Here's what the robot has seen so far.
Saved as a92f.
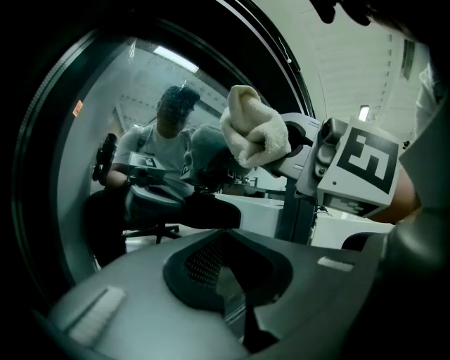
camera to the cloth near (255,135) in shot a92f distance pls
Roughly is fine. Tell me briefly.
Somewhere near 92 mm.
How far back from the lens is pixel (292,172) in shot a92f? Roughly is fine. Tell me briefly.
108 mm.
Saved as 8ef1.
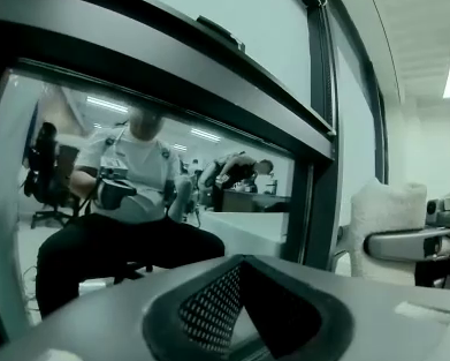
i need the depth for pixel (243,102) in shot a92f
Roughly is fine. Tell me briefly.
About 88 mm from the camera.
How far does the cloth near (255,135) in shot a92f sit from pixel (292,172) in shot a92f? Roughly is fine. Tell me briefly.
roughly 59 mm
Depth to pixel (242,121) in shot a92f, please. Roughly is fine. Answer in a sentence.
It's 97 mm away.
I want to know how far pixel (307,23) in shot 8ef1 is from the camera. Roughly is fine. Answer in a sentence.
I'd say 501 mm.
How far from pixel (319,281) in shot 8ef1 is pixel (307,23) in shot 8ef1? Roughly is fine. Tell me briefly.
About 848 mm.
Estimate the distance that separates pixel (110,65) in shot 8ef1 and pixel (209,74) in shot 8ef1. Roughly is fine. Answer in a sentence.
That's roughly 144 mm.
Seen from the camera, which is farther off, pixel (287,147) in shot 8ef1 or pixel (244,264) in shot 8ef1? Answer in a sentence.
Pixel (287,147) in shot 8ef1 sits farther back.
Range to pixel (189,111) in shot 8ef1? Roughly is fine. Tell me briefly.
Estimated at 318 mm.
